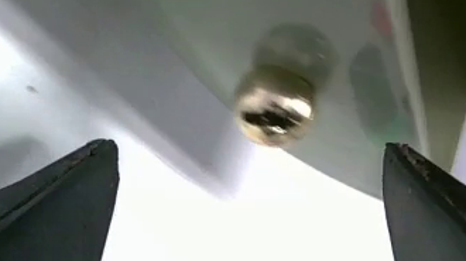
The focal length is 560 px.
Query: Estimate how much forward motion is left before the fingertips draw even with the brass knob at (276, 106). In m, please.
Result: 0.007 meters
